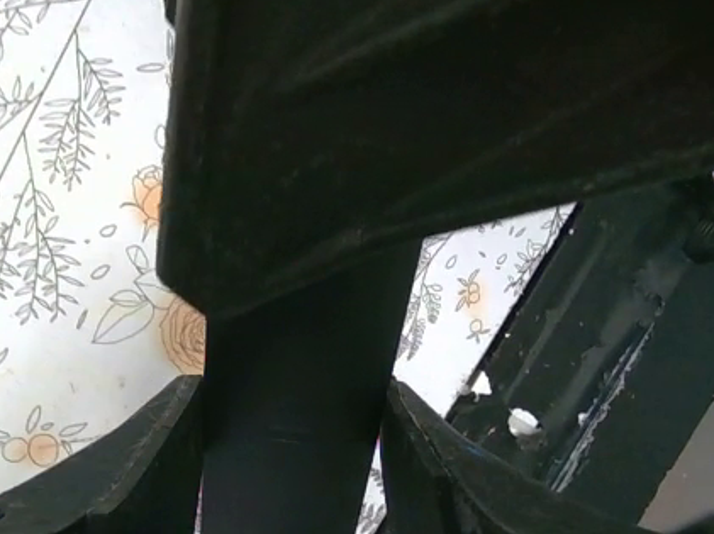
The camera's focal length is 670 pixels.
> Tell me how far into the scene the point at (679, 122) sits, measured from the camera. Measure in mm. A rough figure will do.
65
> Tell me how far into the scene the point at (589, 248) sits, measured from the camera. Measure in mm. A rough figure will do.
307
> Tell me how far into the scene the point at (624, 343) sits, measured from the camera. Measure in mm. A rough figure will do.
318
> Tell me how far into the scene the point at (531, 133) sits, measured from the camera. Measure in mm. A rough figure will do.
72
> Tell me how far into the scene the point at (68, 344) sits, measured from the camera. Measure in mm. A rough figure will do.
237
